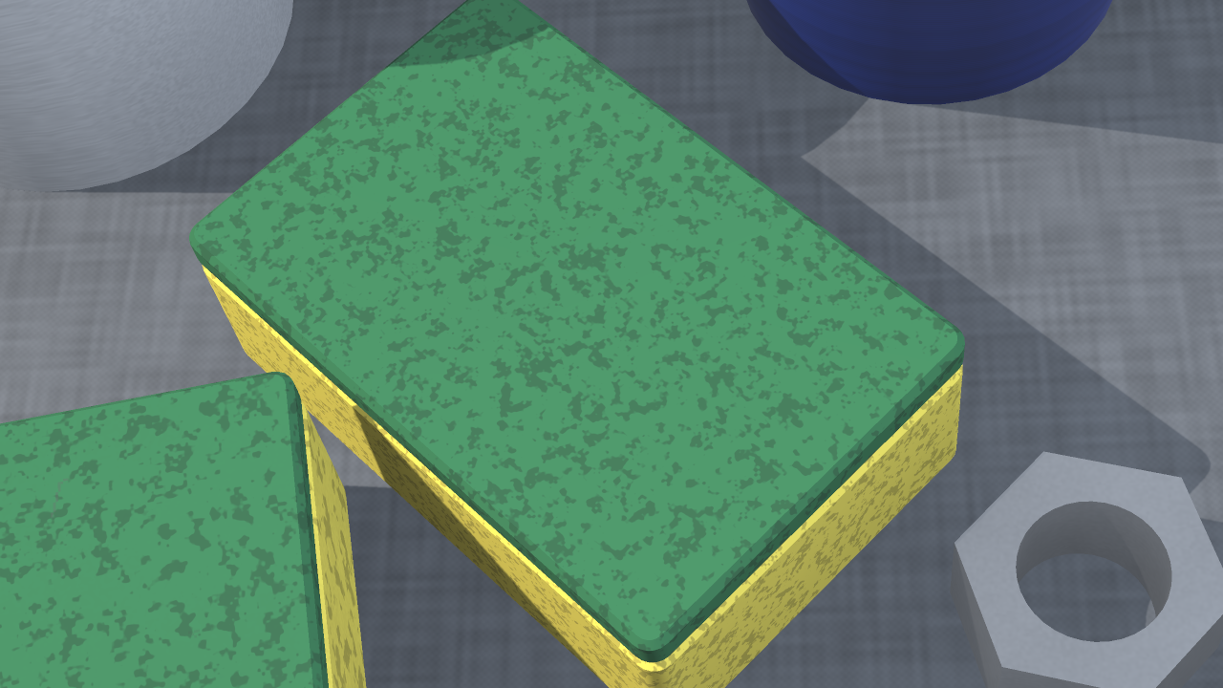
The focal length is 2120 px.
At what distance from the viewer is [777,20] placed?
0.34 m

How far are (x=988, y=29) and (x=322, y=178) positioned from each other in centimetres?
10.2

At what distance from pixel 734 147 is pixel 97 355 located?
106mm

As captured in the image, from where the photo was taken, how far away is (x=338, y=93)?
0.35m

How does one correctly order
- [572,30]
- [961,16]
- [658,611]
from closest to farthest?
1. [658,611]
2. [961,16]
3. [572,30]

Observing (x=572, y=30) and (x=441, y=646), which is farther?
(x=572, y=30)

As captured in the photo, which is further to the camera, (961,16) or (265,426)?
(961,16)

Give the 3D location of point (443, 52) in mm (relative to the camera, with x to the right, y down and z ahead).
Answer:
(-25, -43, 313)

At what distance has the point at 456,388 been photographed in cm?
28.4

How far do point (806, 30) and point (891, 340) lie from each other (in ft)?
0.23

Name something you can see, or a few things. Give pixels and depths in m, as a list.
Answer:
- nut (1101,526): 0.291 m

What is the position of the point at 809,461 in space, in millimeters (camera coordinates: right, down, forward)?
(26, 15, 274)

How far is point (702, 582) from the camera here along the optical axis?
0.27 m

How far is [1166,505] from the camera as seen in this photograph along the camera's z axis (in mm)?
283

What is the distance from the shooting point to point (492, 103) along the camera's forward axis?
1.009 feet

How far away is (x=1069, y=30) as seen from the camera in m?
0.33

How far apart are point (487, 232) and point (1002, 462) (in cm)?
8.2

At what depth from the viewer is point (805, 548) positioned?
11.10 inches
